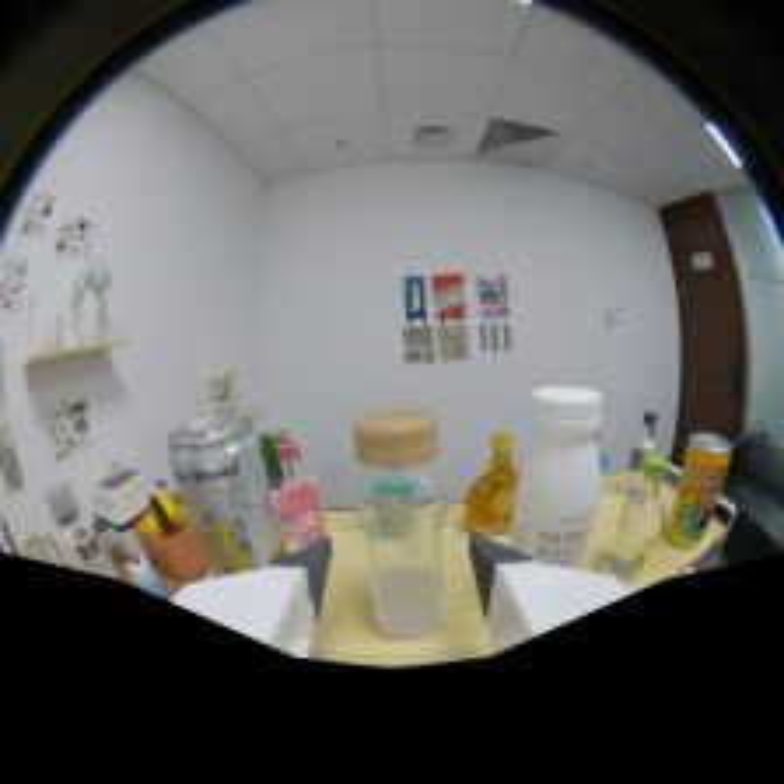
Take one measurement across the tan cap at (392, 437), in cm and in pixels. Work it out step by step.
Real size ~ 3.5 cm
Edge pixels: (355, 437), (435, 437)
Apparent size = 435 - 355 = 80 px
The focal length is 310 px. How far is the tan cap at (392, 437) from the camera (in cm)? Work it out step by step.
Distance = focal length * real size / apparent size = 310 * 3.5 / 80 = 13.6 cm
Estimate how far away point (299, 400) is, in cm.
201.9
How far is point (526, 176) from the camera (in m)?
1.68
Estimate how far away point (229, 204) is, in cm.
133.5
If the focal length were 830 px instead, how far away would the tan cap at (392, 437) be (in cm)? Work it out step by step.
Distance = focal length * real size / apparent size = 830 * 3.5 / 80 = 36.3 cm
